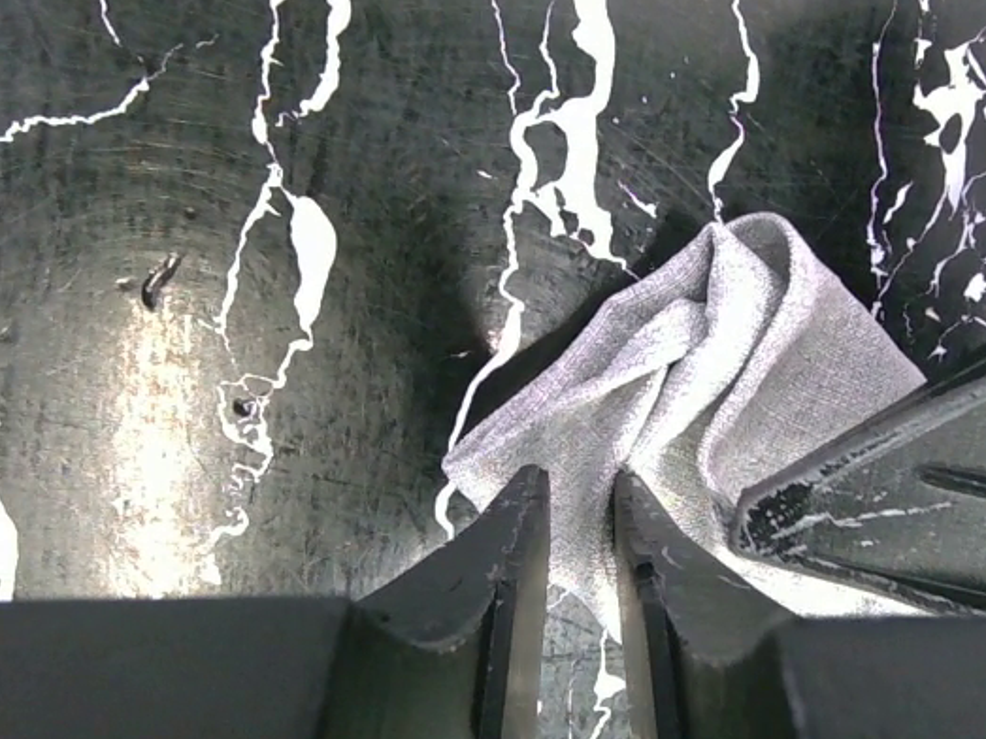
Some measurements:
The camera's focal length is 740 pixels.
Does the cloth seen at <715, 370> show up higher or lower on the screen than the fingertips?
higher
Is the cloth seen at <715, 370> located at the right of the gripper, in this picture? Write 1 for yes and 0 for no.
1
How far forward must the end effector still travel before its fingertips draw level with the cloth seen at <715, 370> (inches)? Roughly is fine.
1
